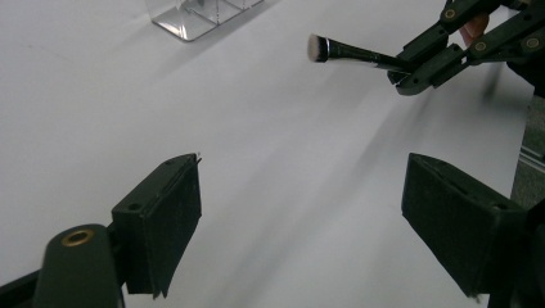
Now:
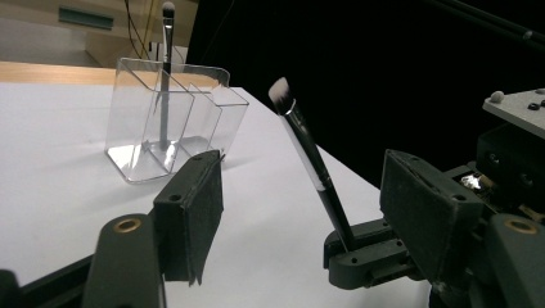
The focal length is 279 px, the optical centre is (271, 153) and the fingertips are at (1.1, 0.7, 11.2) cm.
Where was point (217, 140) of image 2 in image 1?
out of view
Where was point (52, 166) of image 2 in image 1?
[117, 45]
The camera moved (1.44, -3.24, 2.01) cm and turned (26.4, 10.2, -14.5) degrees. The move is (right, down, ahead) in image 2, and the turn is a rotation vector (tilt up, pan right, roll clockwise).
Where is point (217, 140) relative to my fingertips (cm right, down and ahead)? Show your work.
Same point in image 1: out of view, so can't triangulate
Depth by eye ≈ 32.0 cm
Right of the camera = (x − centre x) × depth / focal length = (217 − 271) × 32.0 / 279 = -6.2 cm
Down from the camera = (y − centre y) × depth / focal length = (140 − 153) × 32.0 / 279 = -1.5 cm
From the fingertips = (right, down, depth) − fingertips = (-6.2, -1.5, 32.0) − (1.1, 0.7, 11.2) = (-7.3, -2.2, 20.8) cm
Between the fingers? no
